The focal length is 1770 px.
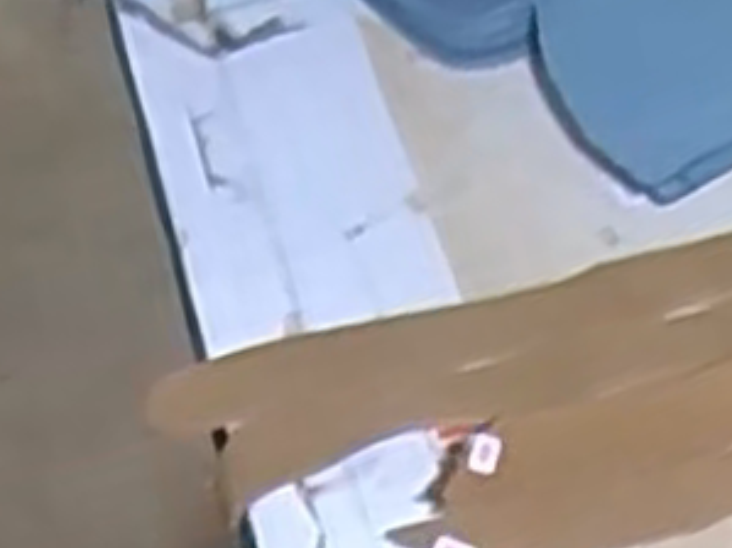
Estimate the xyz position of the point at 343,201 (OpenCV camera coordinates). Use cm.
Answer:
(-0.5, -1.6, 40.9)

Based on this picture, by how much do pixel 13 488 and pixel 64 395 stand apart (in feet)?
0.282

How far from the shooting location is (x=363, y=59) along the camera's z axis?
439 millimetres

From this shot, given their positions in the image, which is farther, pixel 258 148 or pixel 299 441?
pixel 258 148

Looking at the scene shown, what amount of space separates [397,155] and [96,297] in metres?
1.119

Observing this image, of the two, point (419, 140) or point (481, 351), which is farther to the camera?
point (419, 140)

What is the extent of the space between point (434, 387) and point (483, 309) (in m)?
0.023

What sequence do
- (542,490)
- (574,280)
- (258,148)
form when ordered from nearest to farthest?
(542,490) < (574,280) < (258,148)

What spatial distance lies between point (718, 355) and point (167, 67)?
0.158 meters

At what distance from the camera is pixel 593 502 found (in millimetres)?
351

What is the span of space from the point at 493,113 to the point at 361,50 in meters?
0.040

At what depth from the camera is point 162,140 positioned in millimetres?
430

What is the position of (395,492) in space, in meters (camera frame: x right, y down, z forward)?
(0.006, 0.045, 0.363)

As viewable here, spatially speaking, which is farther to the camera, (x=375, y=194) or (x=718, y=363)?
(x=375, y=194)

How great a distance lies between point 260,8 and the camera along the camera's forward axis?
0.452m

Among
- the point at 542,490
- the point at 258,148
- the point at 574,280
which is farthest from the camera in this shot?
the point at 258,148

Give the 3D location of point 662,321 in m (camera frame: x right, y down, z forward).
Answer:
(0.064, 0.010, 0.379)

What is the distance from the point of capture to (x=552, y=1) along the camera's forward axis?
0.430 metres

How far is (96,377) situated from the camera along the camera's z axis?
148.4cm

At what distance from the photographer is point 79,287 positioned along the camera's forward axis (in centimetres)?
151.6

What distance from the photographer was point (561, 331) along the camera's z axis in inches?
14.91

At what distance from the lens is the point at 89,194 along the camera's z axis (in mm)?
1539

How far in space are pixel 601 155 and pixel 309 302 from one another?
0.075m
